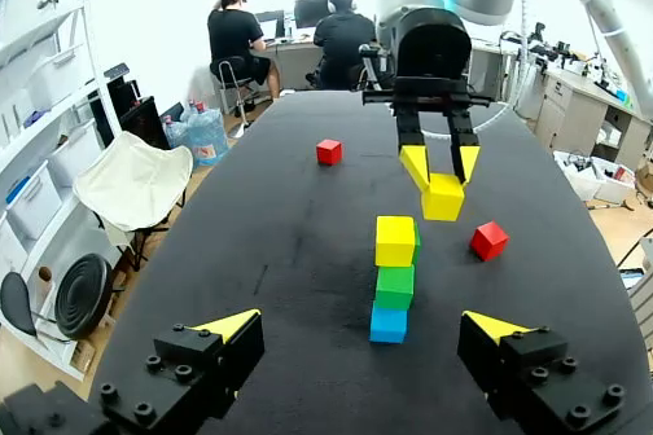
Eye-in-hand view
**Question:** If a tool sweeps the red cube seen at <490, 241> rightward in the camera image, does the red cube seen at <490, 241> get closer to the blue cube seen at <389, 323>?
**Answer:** No.

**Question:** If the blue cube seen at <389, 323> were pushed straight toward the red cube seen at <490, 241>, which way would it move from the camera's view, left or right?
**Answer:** Right.

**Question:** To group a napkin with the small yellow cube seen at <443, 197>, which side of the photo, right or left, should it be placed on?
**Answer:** Right.

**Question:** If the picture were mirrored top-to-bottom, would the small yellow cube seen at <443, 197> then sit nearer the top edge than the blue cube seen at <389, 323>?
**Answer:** No.

